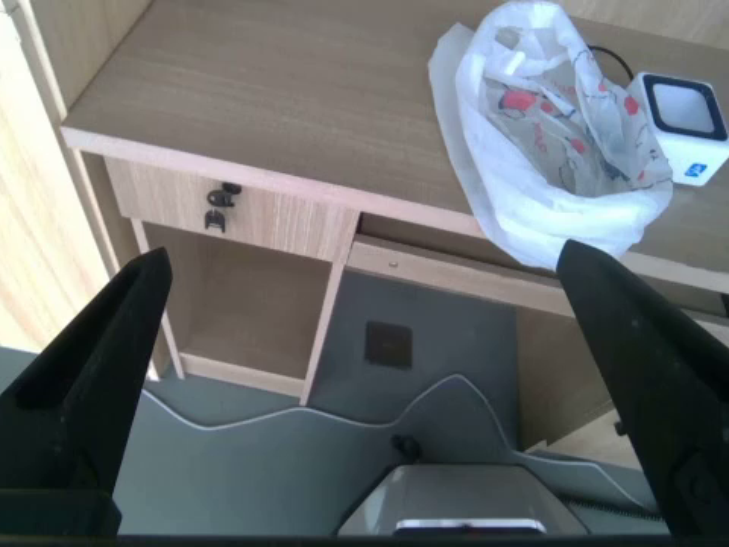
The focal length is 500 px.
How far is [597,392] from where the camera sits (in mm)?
918

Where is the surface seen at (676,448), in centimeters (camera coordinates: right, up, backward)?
(5.5, -3.1, -9.1)

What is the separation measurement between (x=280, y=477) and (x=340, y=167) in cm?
73.1

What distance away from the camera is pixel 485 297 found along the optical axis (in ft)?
2.123

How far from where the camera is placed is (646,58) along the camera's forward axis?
2.533 feet

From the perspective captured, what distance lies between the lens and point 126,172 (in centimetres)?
52.5

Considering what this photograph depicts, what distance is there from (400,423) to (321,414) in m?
0.179

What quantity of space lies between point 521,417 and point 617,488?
251 mm

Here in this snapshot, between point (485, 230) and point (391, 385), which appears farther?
point (391, 385)

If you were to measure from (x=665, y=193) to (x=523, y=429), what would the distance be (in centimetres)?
79.3

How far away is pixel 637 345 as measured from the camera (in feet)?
0.338

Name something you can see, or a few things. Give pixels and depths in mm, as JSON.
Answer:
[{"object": "white plastic shopping bag", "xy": [544, 137], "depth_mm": 612}, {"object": "white barcode scanner", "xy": [684, 125], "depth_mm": 583}]

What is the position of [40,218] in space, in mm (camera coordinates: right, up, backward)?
(-417, 72, -592)

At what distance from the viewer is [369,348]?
1.200 m

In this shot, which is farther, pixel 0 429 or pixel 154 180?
pixel 154 180

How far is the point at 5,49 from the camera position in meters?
0.408

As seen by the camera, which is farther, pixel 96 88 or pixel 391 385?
pixel 391 385

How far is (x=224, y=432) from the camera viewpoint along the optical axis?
1.020m
